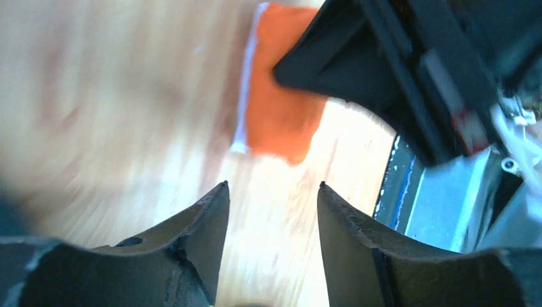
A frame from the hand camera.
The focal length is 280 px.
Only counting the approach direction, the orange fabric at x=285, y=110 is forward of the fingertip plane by 5.9 centimeters.
